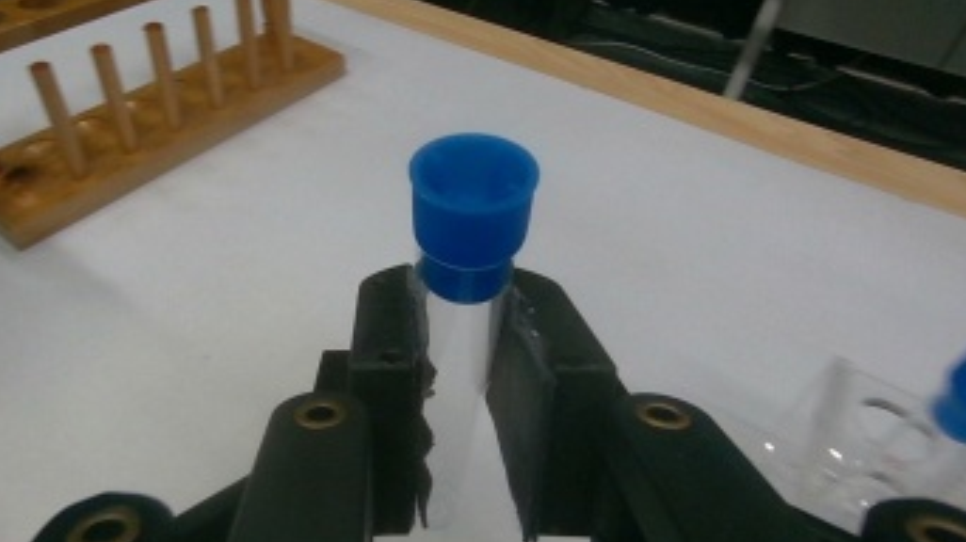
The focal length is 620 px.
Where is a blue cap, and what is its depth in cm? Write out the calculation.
Pixel: (473, 167)
Edge pixels: (474, 134), (474, 300)
Apparent size = 300 − 134 = 166 px
Physical size ≈ 2.1 cm
Distance from the camera = focal length × physical size / apparent size = 620 × 2.1 / 166 = 7.8 cm
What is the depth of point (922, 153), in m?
1.474
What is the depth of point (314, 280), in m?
0.287
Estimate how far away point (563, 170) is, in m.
0.355
